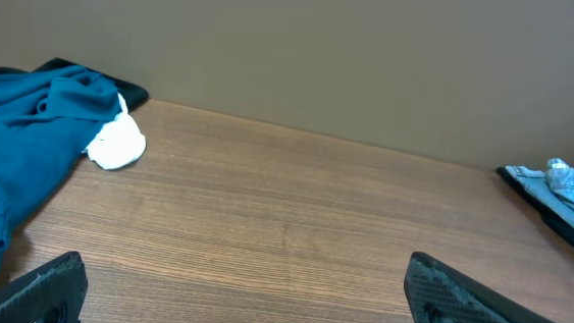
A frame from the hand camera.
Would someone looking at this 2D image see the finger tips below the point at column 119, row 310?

no

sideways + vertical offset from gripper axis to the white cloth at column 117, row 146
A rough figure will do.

left 0.17 m; down 0.11 m

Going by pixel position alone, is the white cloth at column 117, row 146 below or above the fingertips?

above

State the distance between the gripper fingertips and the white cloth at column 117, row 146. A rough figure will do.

0.37 m

